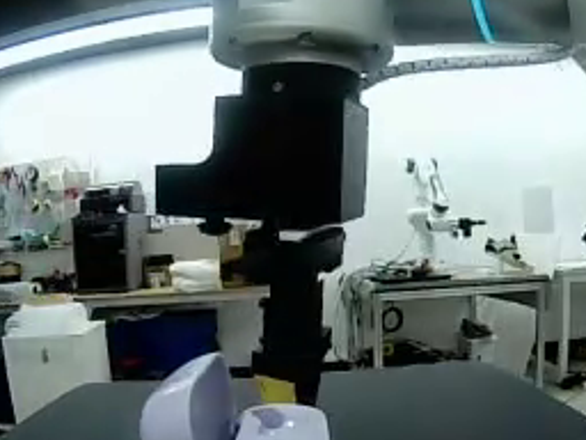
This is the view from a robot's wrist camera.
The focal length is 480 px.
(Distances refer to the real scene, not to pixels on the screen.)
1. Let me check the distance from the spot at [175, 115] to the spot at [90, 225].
about 1.03 meters
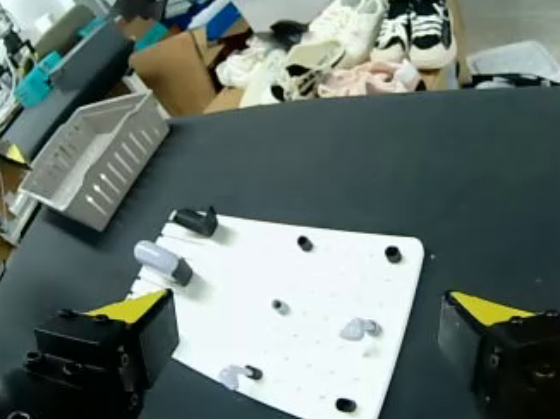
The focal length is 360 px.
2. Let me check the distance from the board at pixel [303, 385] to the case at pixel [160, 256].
about 0.18 meters
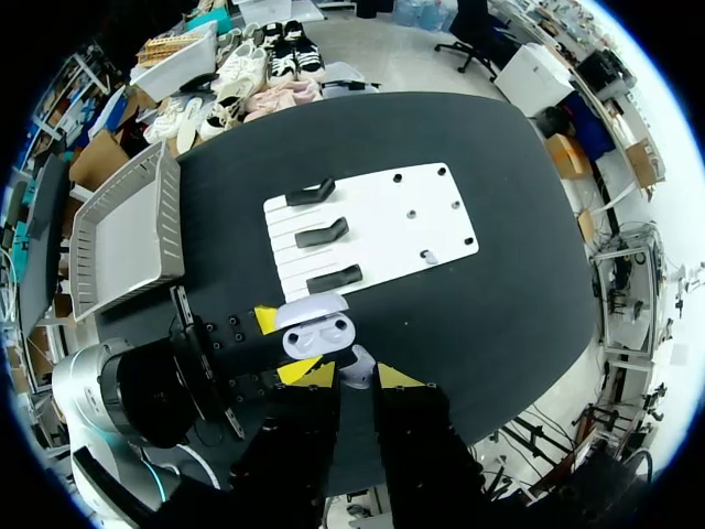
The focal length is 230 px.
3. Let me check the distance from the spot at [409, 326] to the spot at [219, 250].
about 0.30 meters
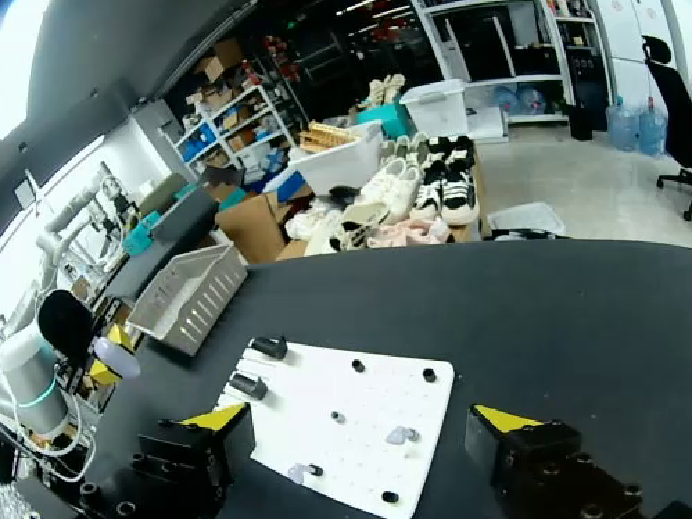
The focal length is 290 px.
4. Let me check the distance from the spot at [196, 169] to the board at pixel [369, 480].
about 5.36 meters
